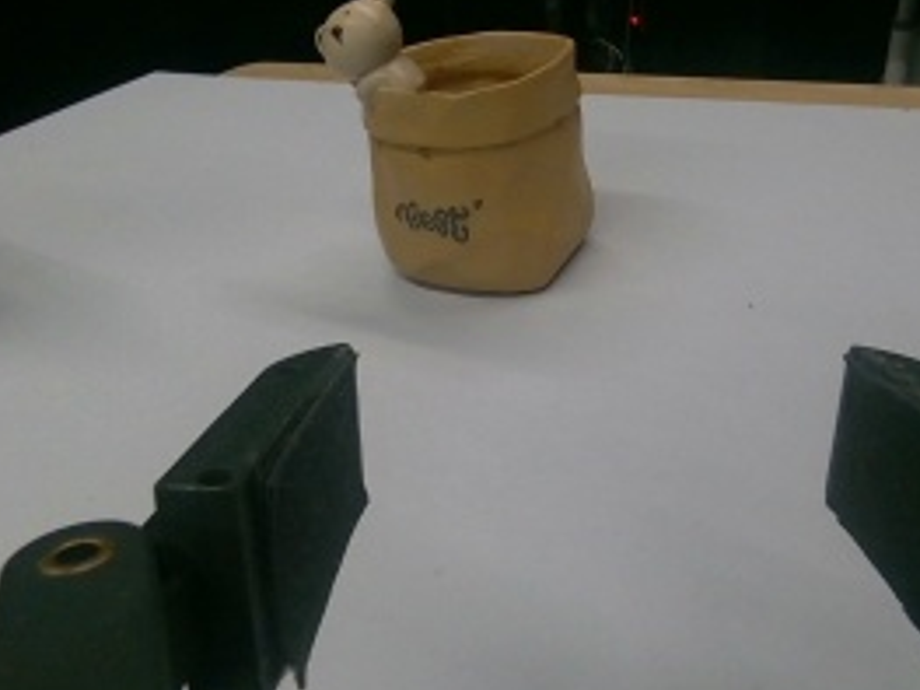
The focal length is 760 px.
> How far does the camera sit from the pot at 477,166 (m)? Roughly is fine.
approx. 0.25 meters
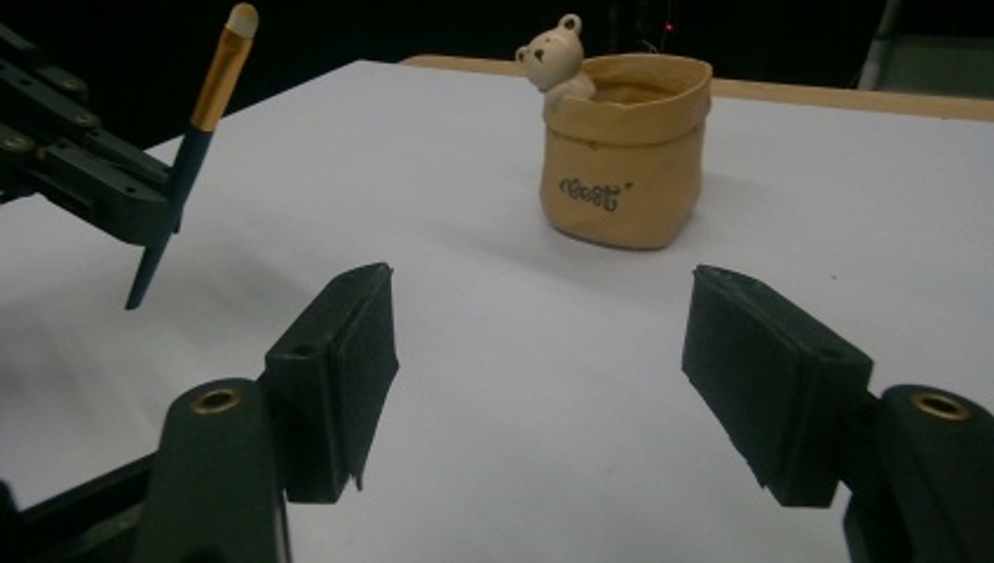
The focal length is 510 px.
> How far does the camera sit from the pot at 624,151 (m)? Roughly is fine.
approx. 0.23 meters
